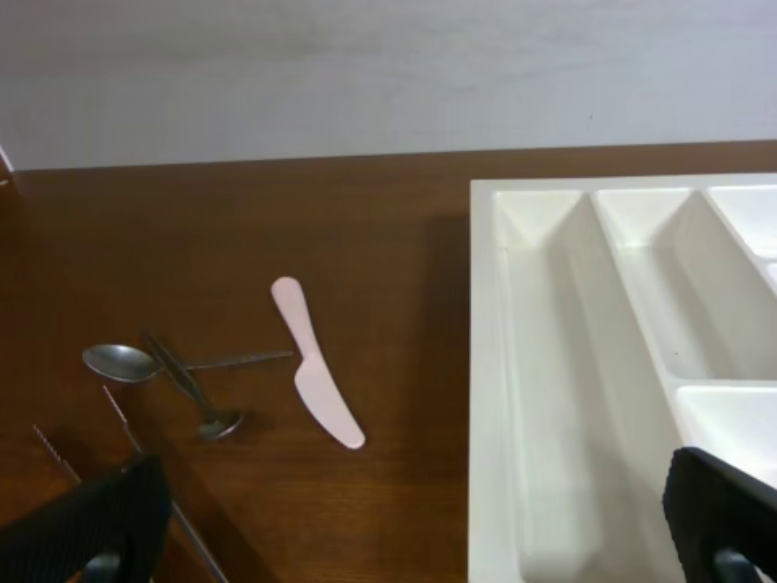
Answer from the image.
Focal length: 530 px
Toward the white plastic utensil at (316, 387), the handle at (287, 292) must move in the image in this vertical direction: down.
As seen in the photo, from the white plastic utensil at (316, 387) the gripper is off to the right.
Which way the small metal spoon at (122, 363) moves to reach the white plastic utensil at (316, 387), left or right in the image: right.
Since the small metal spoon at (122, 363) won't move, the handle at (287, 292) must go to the left in the image to meet it.
